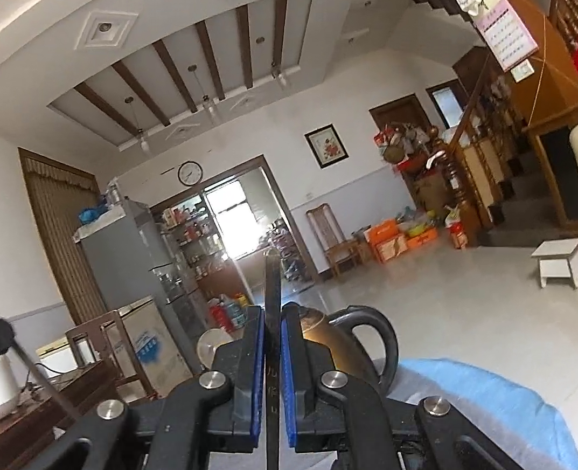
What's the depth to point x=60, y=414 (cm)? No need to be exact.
It's roughly 60 cm from the lens.

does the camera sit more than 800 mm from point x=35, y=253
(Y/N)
Y.

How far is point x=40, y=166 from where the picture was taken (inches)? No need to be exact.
Roughly 98 in from the viewpoint.

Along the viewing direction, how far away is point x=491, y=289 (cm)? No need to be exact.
Looks like 191 cm.

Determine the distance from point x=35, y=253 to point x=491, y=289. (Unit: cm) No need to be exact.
The distance is about 334 cm.

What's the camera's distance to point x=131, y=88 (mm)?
About 2766 mm.

